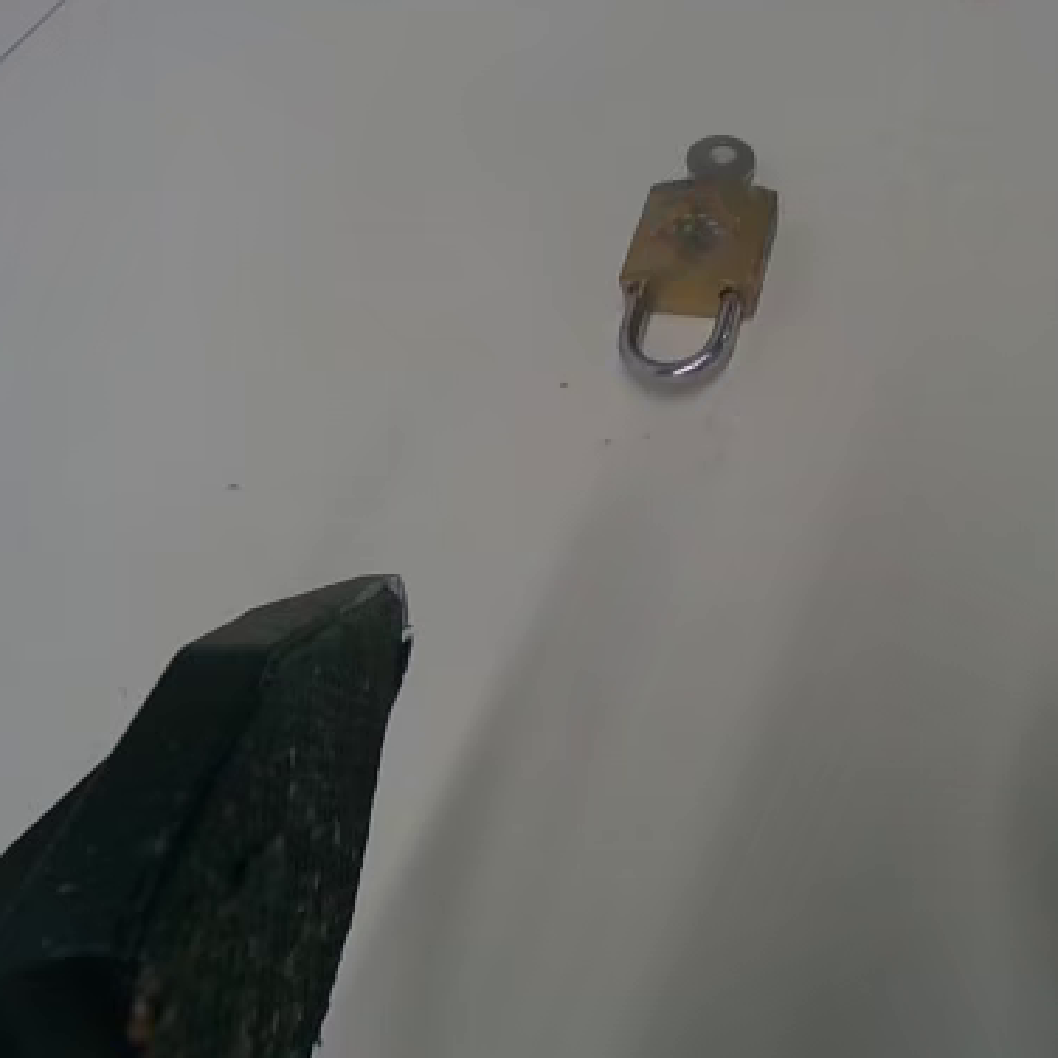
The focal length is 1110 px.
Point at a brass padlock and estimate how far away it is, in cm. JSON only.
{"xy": [704, 237], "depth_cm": 18.6}
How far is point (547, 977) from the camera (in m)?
0.140
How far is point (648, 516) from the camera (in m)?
0.172
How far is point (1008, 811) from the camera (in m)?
0.138
